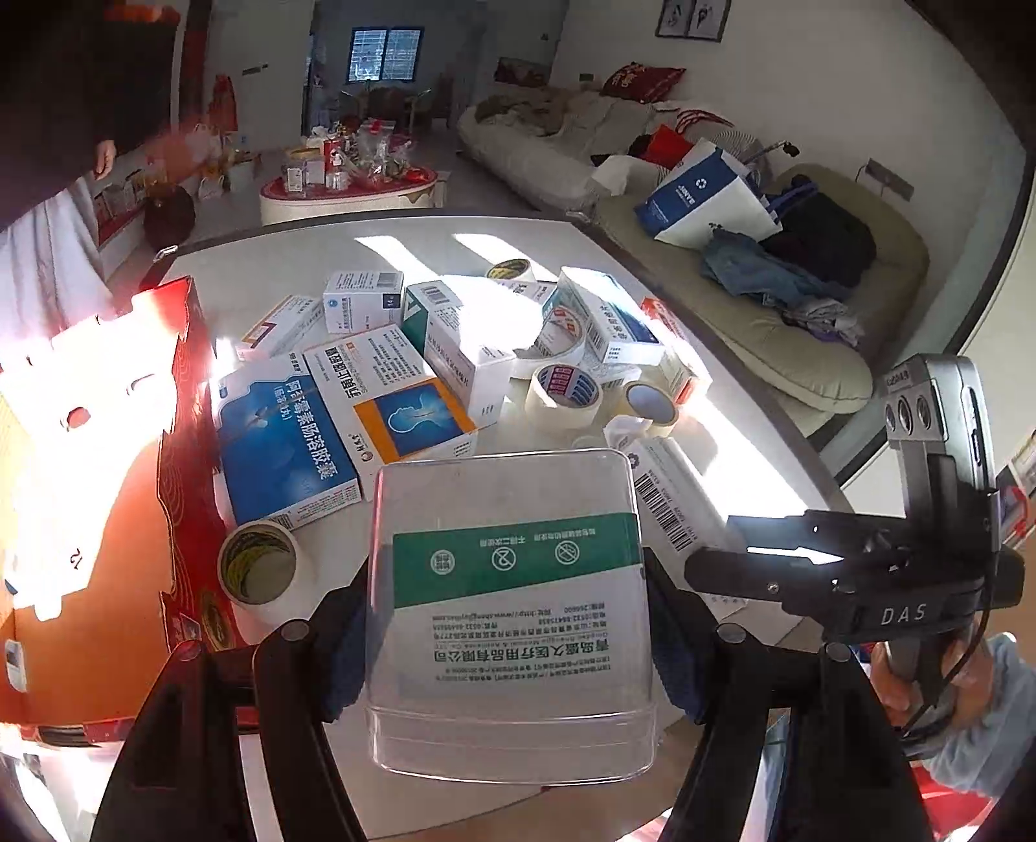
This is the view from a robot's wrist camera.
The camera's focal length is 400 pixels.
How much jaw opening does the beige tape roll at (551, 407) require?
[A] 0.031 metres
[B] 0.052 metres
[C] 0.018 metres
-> [B]
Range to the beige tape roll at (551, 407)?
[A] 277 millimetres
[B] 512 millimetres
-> [A]
